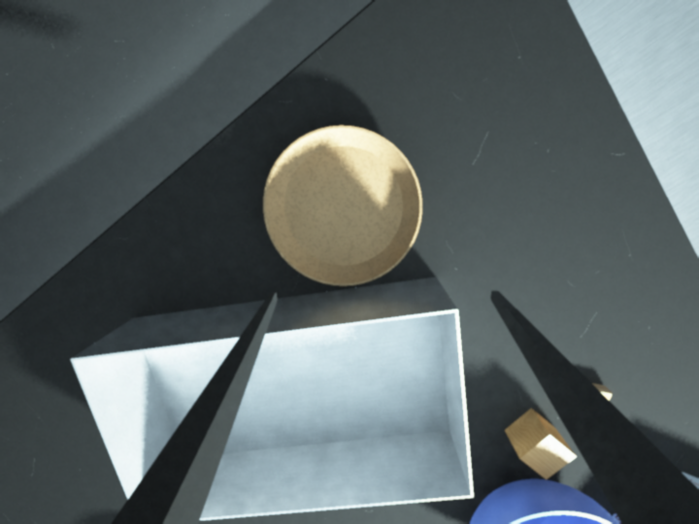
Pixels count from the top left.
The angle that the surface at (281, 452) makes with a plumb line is 1 degree.
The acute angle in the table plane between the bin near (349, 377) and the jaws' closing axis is 8 degrees.
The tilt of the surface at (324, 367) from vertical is 90 degrees.
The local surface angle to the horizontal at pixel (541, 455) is 0 degrees.
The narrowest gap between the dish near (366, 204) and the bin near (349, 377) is 10 mm.
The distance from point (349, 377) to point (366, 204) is 161 mm.
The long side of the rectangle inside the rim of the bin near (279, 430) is 272 mm.
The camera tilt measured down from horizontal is 75 degrees.
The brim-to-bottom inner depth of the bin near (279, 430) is 68 mm.
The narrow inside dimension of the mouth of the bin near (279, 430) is 155 mm.
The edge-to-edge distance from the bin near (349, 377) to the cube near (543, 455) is 50 mm.
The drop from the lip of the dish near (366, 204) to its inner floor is 15 mm.
